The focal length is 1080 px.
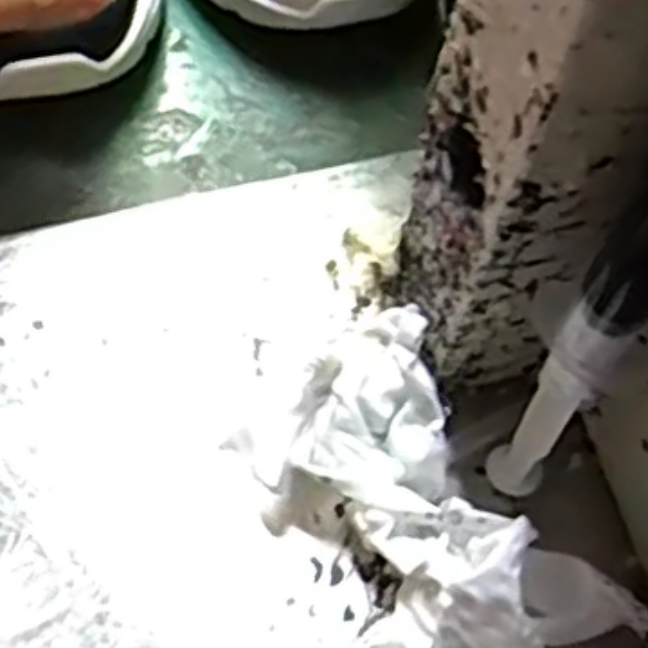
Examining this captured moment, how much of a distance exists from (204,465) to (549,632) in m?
0.104

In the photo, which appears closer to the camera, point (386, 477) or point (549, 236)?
point (549, 236)

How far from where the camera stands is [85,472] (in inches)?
11.79

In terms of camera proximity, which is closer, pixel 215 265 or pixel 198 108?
pixel 215 265

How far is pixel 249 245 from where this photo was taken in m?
0.334

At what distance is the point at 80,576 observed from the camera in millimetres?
286

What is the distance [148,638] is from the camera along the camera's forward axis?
280mm

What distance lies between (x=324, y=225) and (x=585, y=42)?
171 millimetres

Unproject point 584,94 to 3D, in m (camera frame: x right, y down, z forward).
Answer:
(0.044, -0.039, 0.186)

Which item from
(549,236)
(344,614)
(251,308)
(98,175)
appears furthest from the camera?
(98,175)

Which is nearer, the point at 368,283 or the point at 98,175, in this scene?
the point at 368,283

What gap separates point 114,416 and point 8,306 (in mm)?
47

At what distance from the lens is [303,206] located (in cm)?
34.1

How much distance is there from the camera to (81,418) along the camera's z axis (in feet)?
1.006

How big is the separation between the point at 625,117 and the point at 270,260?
0.500ft

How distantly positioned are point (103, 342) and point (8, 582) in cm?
7.3

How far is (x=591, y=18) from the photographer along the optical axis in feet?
0.547

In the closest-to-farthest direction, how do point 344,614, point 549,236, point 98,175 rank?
1. point 549,236
2. point 344,614
3. point 98,175

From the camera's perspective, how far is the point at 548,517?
30.3 centimetres

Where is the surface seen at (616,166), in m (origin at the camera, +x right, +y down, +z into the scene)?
(0.057, -0.030, 0.211)

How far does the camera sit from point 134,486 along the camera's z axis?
0.979 feet

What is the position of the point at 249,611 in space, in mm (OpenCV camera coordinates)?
(-20, 77, 285)
